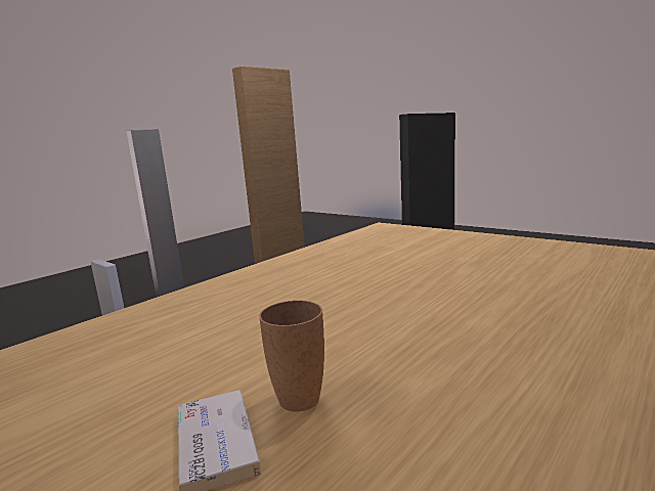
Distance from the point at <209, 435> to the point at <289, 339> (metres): 0.10
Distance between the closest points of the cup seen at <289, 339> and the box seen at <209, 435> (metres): 0.03
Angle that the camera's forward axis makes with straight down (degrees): 75
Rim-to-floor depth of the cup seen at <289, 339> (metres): 0.09
